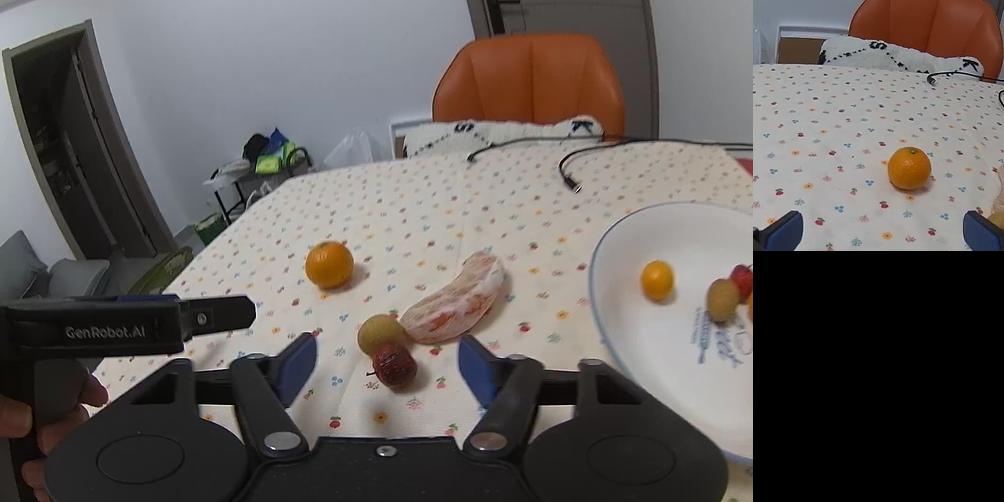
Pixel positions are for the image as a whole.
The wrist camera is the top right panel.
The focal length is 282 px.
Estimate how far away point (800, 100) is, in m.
0.356
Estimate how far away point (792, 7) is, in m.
1.421
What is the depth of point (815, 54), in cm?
151.5
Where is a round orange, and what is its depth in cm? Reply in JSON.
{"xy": [909, 169], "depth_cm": 23.8}
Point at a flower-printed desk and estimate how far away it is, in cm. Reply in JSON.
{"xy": [812, 130], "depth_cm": 30.4}
